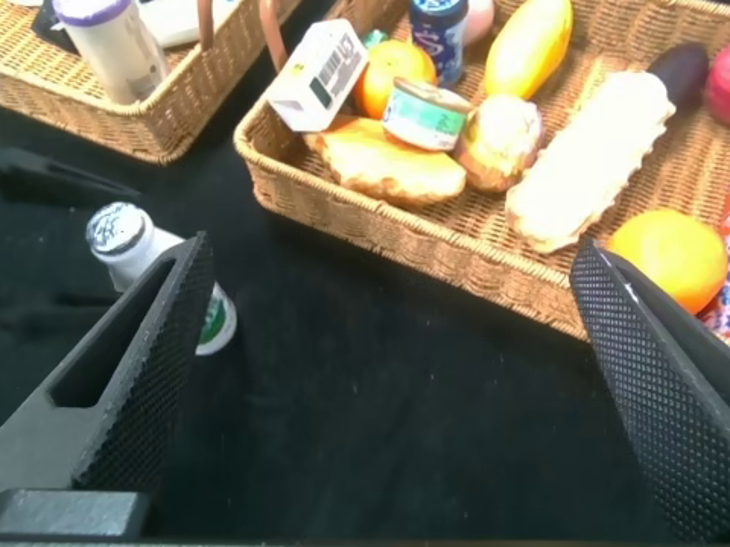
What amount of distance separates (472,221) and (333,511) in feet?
0.80

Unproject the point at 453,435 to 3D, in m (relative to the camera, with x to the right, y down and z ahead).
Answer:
(0.061, 0.111, 0.338)

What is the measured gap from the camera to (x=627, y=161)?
364 mm

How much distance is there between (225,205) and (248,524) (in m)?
0.26

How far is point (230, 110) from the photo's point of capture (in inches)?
19.29

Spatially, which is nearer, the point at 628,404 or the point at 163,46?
the point at 628,404

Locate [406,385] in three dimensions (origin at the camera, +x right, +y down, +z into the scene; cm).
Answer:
(3.0, 8.0, 35.5)

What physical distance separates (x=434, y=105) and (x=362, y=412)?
22.8 centimetres

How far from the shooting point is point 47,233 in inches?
17.01

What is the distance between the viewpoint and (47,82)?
1.343 ft

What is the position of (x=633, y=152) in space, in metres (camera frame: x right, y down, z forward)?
(0.197, -0.089, 0.364)

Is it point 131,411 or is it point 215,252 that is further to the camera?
point 215,252

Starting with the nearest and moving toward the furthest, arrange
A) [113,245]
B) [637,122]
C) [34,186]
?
1. [113,245]
2. [637,122]
3. [34,186]

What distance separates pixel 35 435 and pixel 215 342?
29.4cm

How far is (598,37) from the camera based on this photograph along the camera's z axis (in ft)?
1.57

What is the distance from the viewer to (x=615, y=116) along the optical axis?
0.36 meters

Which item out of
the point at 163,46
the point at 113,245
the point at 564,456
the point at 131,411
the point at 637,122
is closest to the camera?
the point at 131,411

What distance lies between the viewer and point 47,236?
1.414 ft

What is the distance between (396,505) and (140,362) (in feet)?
0.90

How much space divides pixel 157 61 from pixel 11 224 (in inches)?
7.84

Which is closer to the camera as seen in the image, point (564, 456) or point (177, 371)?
point (177, 371)

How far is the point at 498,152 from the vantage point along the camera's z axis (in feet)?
1.25

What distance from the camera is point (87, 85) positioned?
0.51m
